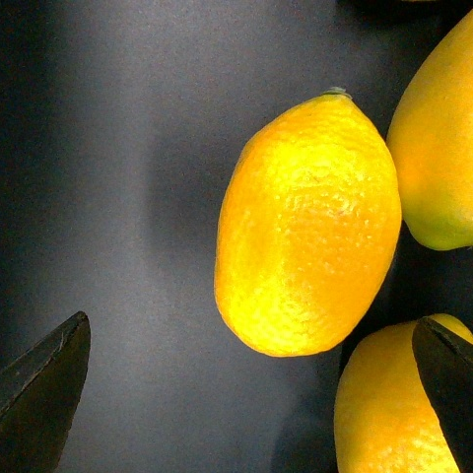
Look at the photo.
Putting the lemon and the mango in a lunchbox without changing their sideways order in the image, on which side does the lemon end up: left or right?

left

Is the right half of the image free of the lemon?

no

To put the mango dead centre, is aiming the camera a bit more to the right the correct fix?

yes

